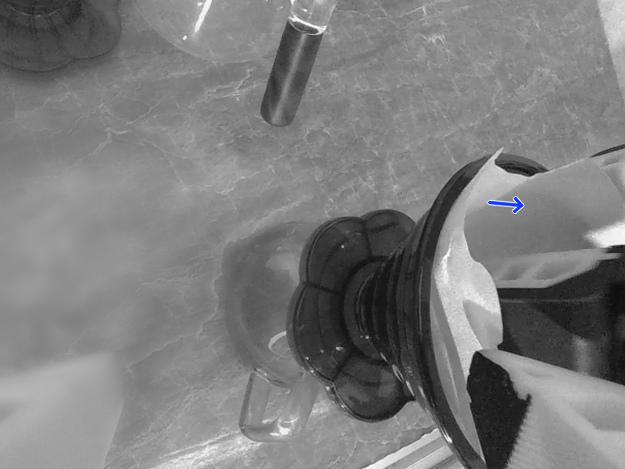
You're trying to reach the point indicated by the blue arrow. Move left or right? Right
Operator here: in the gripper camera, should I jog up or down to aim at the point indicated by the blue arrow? Up
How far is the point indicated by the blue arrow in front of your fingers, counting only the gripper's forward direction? 4.3cm
